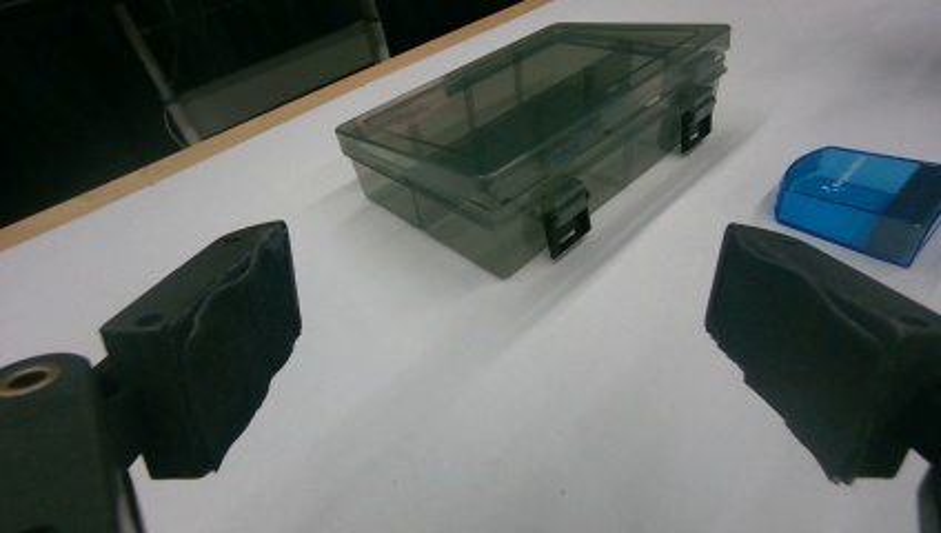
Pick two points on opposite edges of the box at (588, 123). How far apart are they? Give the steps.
Real size ≈ 20.7 cm
Edge pixels: (397, 214), (722, 60)
Size in pixels = √((722 − 397)² + (214 − 60)²) = 360 px
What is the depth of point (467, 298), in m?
0.223
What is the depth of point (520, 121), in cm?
28.2
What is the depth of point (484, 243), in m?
0.221
